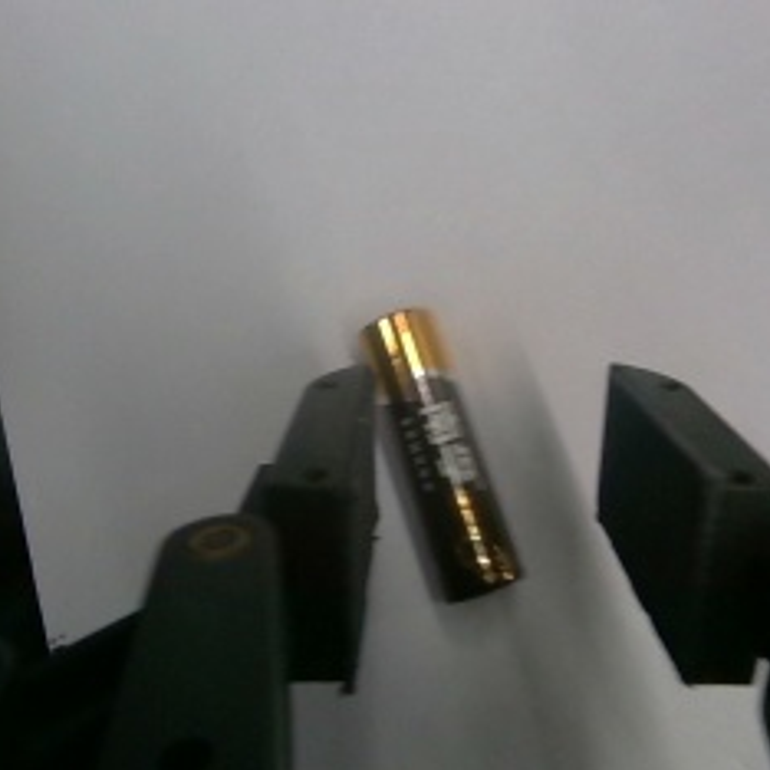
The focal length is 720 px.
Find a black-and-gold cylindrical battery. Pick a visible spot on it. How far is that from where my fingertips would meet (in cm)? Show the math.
Where the fingertips would meet: at (479, 436), depth ≈ 11.2 cm
Black-and-gold cylindrical battery: at (445, 468), depth ≈ 12.0 cm
Ahead = object depth - fingertip depth = 12.0 - 11.2 = 0.8 cm
Right of the fingertips ≈ -0.5 cm
Down from the fingertips ≈ 0.6 cm
Distance = √(ahead² + right² + down²) = √(0.8² + (-0.5)² + 0.6²) = 1.1 cm
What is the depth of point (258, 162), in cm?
14.2
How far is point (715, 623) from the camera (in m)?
0.075
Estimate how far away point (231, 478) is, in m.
0.130
